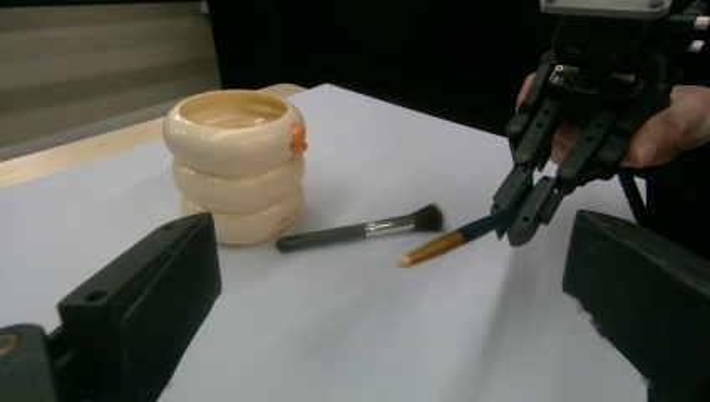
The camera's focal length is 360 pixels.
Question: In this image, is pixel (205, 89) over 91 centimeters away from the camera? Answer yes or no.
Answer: Yes

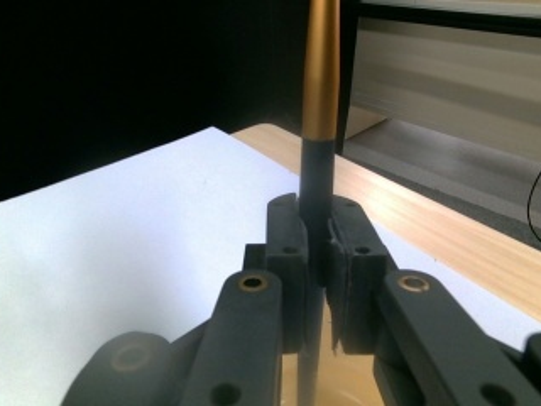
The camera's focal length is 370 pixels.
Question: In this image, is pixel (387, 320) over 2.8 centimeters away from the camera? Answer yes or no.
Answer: Yes

